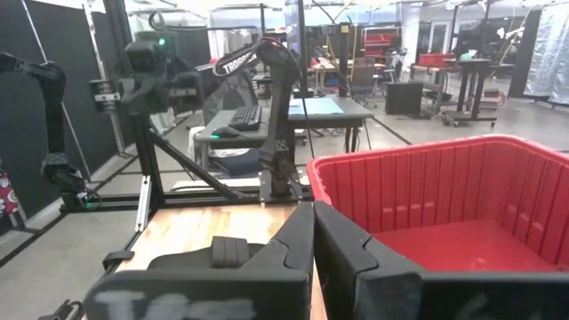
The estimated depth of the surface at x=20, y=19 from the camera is 246.0 centimeters.
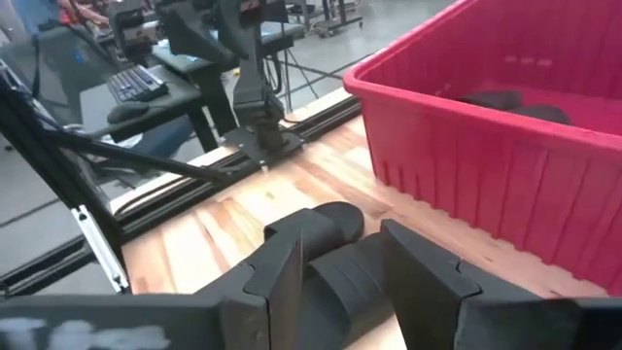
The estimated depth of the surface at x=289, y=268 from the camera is 7.6 centimeters.
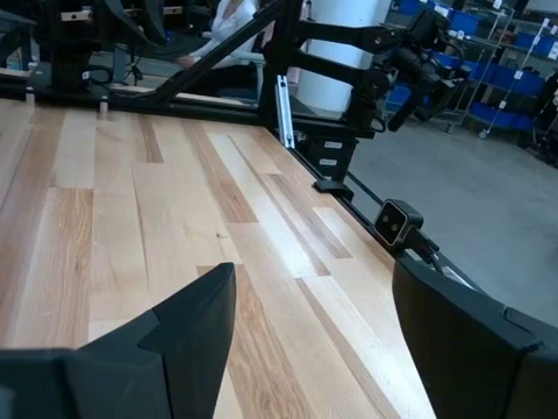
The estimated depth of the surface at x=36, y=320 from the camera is 26.1 centimeters.
